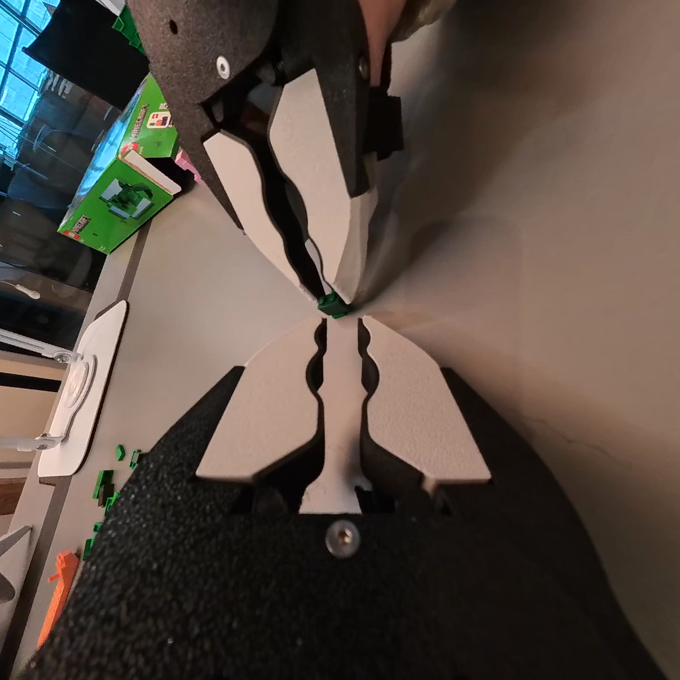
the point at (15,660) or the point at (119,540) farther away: the point at (15,660)
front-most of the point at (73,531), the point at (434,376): the point at (434,376)
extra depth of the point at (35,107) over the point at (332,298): 275.5 cm
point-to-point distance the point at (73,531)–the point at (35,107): 463.4 cm
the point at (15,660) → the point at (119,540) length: 43.3 cm
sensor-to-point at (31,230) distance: 255.6 cm
